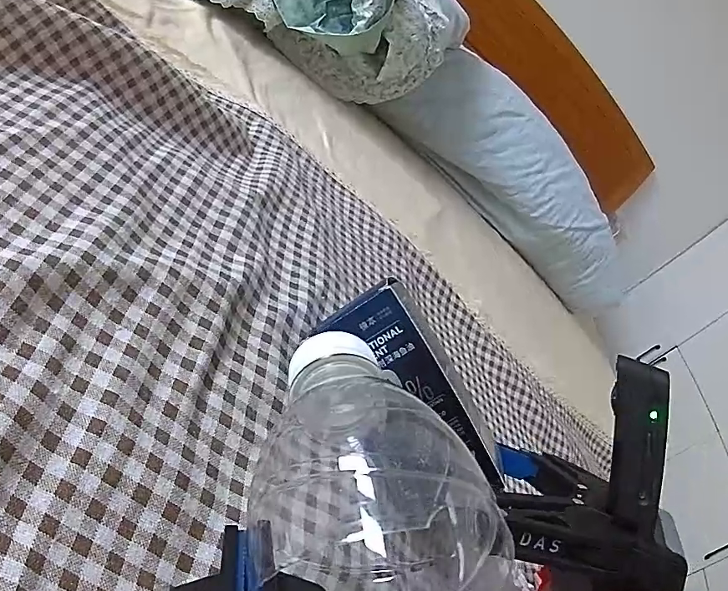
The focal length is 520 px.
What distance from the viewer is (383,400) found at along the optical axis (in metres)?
0.142

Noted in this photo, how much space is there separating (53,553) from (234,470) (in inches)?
3.44

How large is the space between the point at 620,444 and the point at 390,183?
22.89 inches

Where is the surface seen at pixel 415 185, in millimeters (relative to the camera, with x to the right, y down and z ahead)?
(91, -184, 850)

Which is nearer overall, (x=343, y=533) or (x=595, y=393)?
(x=343, y=533)

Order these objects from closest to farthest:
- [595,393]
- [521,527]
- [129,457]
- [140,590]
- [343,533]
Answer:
[343,533], [140,590], [129,457], [521,527], [595,393]

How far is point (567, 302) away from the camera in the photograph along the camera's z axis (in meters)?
1.291

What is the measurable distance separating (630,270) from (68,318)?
2.302 meters

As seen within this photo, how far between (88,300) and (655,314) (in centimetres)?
222.5

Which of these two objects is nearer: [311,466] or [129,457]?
[311,466]

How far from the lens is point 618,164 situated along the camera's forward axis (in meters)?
1.748

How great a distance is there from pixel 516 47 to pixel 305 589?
1.778 meters

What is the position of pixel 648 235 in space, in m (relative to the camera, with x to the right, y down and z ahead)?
(1.230, -0.318, 1.975)

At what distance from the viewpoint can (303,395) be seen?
149 millimetres

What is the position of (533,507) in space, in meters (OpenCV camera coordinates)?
(0.084, 0.093, 0.219)

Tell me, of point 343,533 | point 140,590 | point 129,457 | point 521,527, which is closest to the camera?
point 343,533

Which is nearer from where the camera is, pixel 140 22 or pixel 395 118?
pixel 140 22

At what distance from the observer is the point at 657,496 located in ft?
0.667

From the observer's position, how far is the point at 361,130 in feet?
2.788

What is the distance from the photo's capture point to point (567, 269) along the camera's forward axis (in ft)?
3.966

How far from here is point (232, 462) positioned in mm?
201

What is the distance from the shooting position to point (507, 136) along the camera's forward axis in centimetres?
108.5

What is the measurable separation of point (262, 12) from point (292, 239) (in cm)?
56.6
